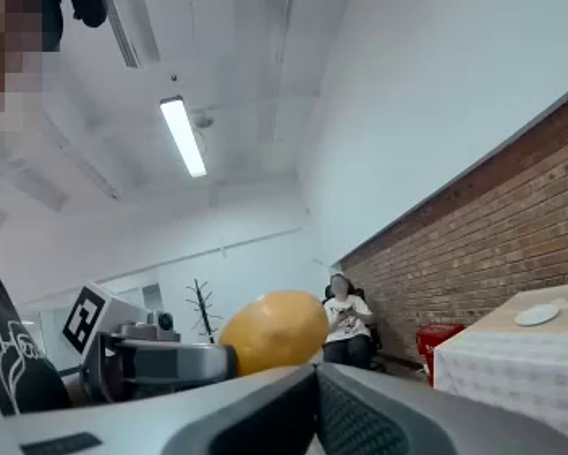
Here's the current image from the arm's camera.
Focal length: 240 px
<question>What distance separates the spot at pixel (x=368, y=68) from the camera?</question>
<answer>5.5 feet.</answer>
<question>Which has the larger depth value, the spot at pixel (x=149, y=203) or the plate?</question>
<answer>The spot at pixel (x=149, y=203).</answer>
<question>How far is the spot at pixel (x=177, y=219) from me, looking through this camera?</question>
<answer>12.7 feet.</answer>
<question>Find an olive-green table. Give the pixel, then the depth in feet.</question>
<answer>I can't tell, because I don't see any olive-green table.</answer>
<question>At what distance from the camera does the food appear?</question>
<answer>0.5 feet.</answer>
